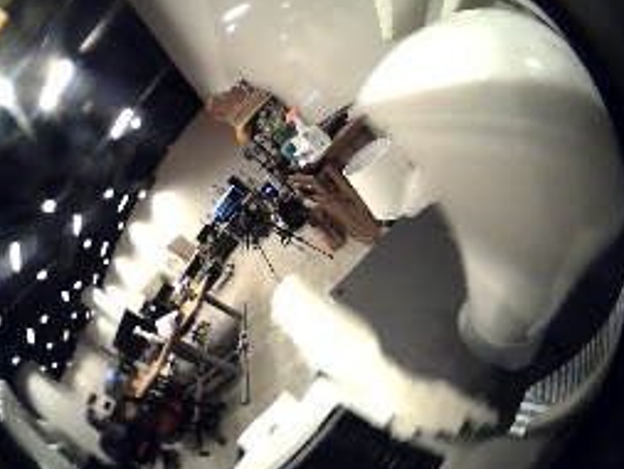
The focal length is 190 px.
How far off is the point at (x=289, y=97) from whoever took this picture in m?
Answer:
1.43 meters.
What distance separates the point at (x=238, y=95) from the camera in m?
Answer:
1.59 meters.
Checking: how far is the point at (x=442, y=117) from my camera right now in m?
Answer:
0.64 meters.
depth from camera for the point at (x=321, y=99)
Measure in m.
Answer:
1.18 meters.
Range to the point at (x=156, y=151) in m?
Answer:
4.50 meters.
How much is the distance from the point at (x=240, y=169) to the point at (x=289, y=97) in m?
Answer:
4.59 meters.
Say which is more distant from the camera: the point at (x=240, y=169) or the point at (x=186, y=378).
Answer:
The point at (x=240, y=169).
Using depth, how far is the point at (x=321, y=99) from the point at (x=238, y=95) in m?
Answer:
1.05 meters.
